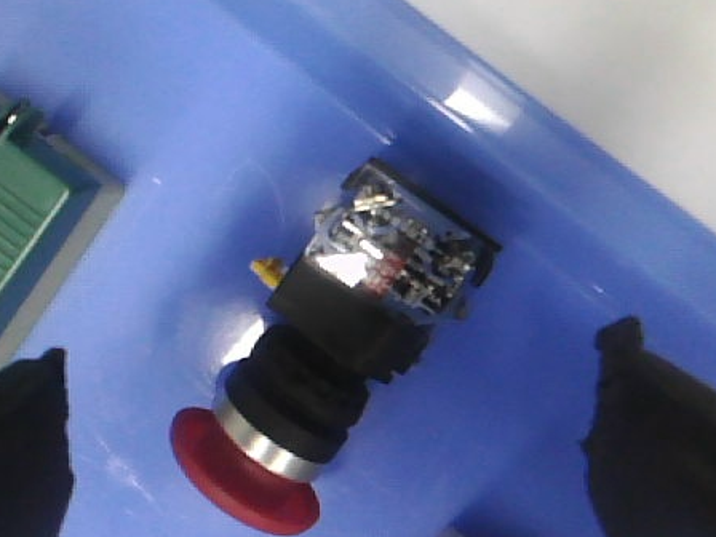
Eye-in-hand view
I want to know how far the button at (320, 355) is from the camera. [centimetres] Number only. 16.6
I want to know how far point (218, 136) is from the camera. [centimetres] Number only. 19.0
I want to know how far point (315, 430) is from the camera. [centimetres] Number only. 16.5
